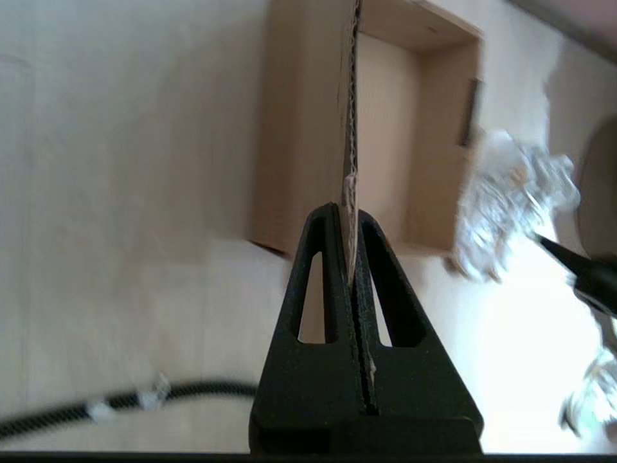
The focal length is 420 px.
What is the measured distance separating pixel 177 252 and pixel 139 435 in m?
0.251

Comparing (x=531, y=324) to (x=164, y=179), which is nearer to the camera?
(x=164, y=179)

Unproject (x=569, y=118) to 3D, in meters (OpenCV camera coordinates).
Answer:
(0.635, -0.276, 1.017)

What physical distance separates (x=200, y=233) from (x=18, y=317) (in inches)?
9.08

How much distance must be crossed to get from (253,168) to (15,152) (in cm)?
28.4

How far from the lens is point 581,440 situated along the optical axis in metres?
1.262

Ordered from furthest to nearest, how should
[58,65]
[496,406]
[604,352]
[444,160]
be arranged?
[604,352]
[496,406]
[444,160]
[58,65]

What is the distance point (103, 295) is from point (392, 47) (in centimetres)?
58.8

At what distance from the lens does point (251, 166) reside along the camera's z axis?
59.5cm

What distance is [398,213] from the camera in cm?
75.6

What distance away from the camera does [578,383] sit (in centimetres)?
120.0

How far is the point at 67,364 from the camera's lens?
0.497 meters

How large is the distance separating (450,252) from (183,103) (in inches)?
19.09

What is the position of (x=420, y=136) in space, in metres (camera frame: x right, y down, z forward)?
(0.202, -0.174, 0.760)

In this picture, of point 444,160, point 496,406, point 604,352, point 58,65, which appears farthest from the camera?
point 604,352

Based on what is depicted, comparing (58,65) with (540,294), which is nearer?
(58,65)

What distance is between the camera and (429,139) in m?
0.758

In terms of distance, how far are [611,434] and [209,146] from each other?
161.5 centimetres

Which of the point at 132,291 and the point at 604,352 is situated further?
the point at 604,352

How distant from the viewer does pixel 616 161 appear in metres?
1.167

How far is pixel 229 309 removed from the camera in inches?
23.69

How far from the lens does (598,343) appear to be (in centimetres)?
124.8

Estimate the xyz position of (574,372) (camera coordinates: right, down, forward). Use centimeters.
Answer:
(75.8, 40.3, 118.3)
